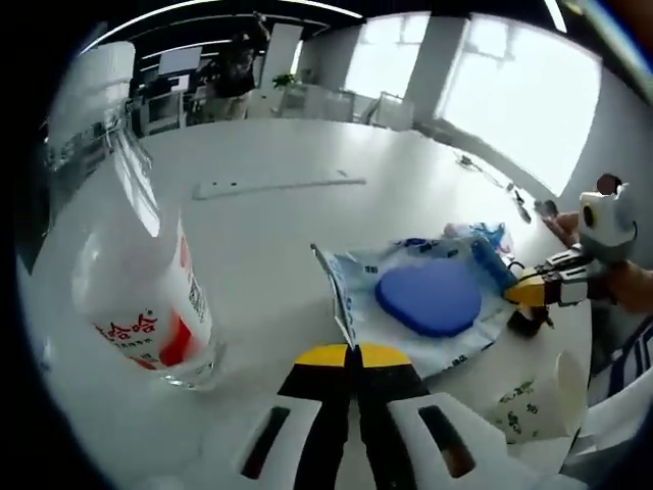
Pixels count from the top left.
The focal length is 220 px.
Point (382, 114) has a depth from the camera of 66.8 inches.
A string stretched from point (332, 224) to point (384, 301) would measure 5.6 inches.
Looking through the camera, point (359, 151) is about 20.8 inches away.
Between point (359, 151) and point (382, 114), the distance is 61.5 inches.
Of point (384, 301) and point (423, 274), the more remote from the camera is point (423, 274).
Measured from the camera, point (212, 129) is 20.3 inches away.
